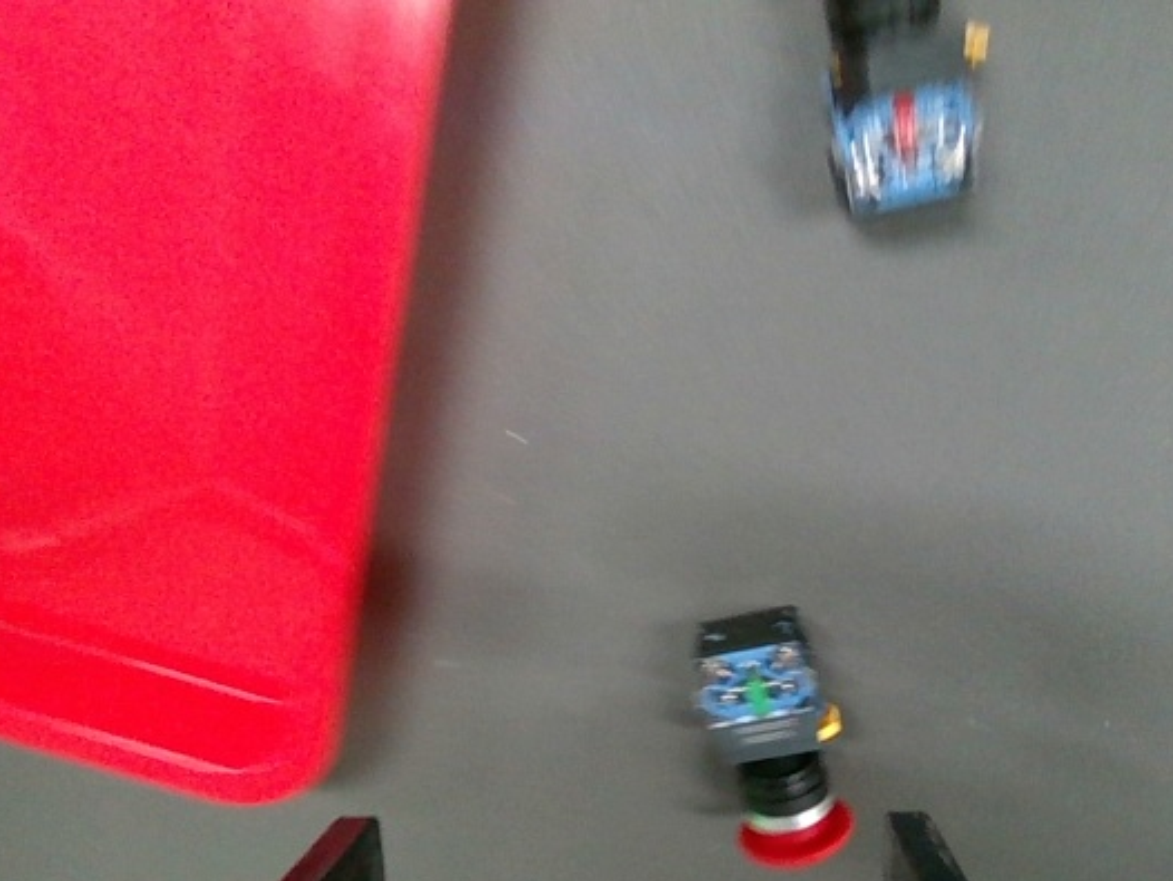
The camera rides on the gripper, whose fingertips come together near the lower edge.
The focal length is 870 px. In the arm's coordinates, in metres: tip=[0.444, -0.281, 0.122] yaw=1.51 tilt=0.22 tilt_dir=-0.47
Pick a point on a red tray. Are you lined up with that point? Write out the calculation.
Red tray: at (197, 172)
Spot straight below the gripper: (693, 626)
Offset right in the picture ≈ -0.145 m
Offset up in the picture ≈ 0.141 m
Picture right, in the arm's axes = (cos(yaw), sin(yaw)) = (cos(1.51), sin(1.51)) = (0.061, 0.998)
Picture up, in the arm's axes = (-sin(yaw), cos(yaw)) = (-0.998, 0.061)
Move = offset right · picture right + offset up · picture up = -0.145 · (0.061, 0.998) + 0.141 · (-0.998, 0.061) = (-0.150, -0.136) m
Target = tip + move = (0.444, -0.281) + (-0.150, -0.136) = (0.294, -0.417) m
Distance to move = √((-0.150)² + (-0.136)²) = 0.202 m
Lined up (within 0.02 m)? 0.202 ≥ 0.02, so no
